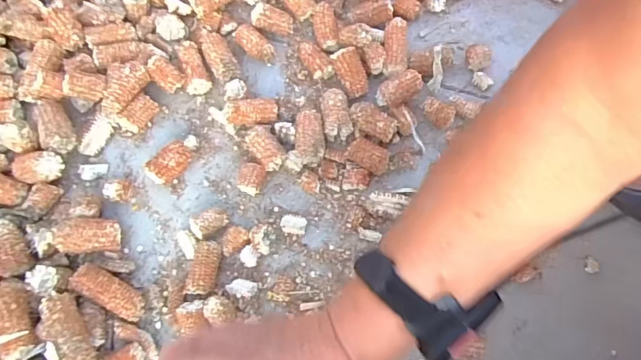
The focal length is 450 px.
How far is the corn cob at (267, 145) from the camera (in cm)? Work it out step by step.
Edges: (248, 129), (282, 164)
Physical span ≈ 5.6 cm
Span in the image = √((282 − 248)² + (164 − 129)²) = 49 px
Distance from the camera = focal length × physical span / span in the image = 450 × 5.6 / 49 = 51.4 cm
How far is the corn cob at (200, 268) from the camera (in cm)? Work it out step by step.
Edges: (209, 240), (197, 295)
Physical span ≈ 5.8 cm
Span in the image = √((209 − 197)² + (295 − 240)²) = 56 px
Distance from the camera = focal length × physical span / span in the image = 450 × 5.8 / 56 = 46.6 cm
